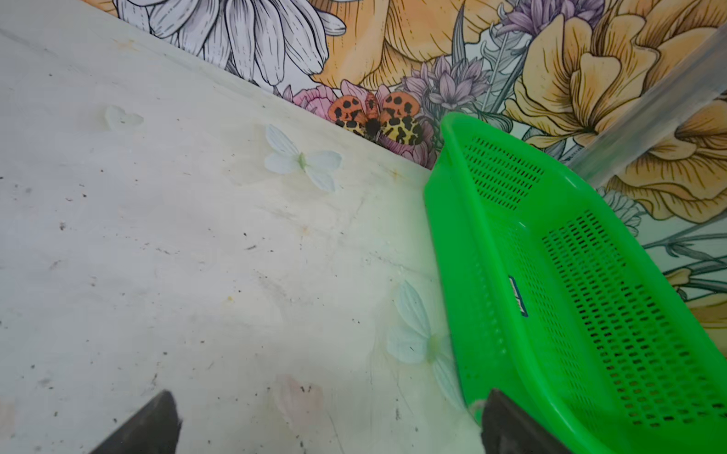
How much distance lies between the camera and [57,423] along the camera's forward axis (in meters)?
0.143

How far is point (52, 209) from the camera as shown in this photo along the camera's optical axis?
0.659 feet

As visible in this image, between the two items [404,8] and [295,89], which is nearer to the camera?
[404,8]

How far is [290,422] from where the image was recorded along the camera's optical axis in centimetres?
19.9

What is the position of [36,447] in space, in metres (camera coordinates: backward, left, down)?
(-0.134, 0.163, 0.103)

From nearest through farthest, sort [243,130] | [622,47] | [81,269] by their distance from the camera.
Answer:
[81,269] → [243,130] → [622,47]

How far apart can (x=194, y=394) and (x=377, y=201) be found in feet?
0.899

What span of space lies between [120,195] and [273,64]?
296mm

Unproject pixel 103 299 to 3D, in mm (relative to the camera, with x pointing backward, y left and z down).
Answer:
(-185, 172, 45)

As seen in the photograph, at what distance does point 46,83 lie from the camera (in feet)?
0.856

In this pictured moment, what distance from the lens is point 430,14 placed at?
1.314ft

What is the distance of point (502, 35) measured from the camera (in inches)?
16.33

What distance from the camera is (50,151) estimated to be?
0.225m

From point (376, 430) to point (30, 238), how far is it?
27.0 cm

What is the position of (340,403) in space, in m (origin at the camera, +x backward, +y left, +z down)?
(-0.222, 0.017, 0.120)

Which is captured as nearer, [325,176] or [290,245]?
[290,245]

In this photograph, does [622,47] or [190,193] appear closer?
[190,193]

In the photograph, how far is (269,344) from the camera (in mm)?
222

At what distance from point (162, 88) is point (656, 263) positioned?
0.606 m

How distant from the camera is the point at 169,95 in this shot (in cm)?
33.0

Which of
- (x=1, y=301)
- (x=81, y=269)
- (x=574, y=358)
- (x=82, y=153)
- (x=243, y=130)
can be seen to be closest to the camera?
(x=1, y=301)

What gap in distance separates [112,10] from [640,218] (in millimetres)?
753

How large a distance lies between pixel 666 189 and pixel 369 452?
0.463m
